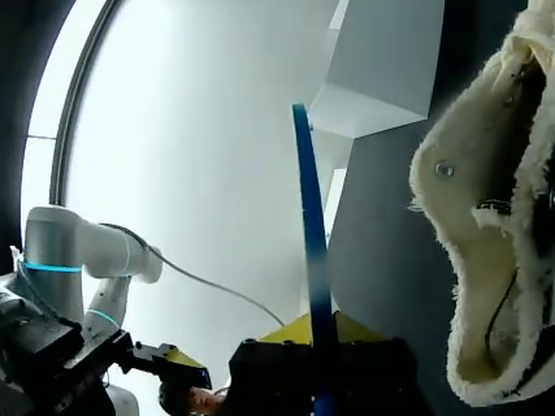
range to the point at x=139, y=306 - 158.1 cm
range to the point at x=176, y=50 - 143.3 cm
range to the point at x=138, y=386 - 149.6 cm
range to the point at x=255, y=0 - 137.3 cm
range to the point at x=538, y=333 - 5.7 cm
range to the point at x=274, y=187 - 152.4 cm
